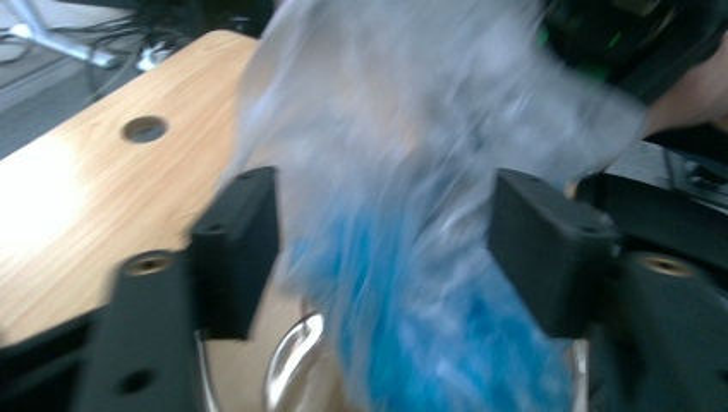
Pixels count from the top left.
As for the spot at pixel (538, 315) and the spot at pixel (220, 18), the farther away is the spot at pixel (220, 18).
From the viewpoint of this photo, the spot at pixel (57, 289) is 309 mm away.
The depth of the spot at pixel (596, 292) is 76 mm.
